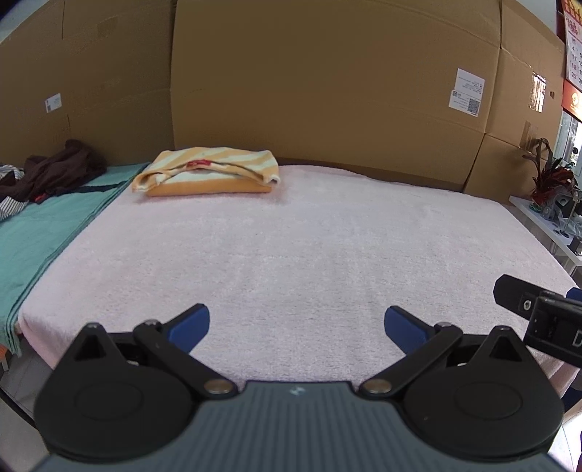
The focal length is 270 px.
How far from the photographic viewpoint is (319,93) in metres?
0.445

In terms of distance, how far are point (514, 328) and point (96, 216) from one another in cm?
59.7

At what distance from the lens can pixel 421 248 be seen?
1.086 feet

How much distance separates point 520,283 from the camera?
113 mm

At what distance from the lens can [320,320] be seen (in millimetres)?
225

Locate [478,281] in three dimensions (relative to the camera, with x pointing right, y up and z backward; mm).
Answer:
(221, -49, -281)

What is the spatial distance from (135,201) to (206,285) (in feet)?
0.822

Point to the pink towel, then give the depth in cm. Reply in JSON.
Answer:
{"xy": [309, 247], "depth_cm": 31.4}

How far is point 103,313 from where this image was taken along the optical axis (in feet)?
0.652

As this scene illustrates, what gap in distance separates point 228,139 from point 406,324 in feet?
1.624

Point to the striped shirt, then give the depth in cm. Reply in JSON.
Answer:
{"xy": [209, 174], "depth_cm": 40.0}

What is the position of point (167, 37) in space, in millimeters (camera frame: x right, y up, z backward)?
(-267, 413, -380)

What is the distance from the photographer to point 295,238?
12.91 inches

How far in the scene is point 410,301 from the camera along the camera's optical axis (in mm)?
249

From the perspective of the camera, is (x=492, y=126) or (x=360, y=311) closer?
(x=360, y=311)

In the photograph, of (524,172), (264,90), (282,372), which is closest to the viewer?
(282,372)

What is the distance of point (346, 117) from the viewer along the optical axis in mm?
472

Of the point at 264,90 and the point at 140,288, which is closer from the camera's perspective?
the point at 140,288

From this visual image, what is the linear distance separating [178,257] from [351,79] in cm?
41.5

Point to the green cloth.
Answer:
[44, 225]
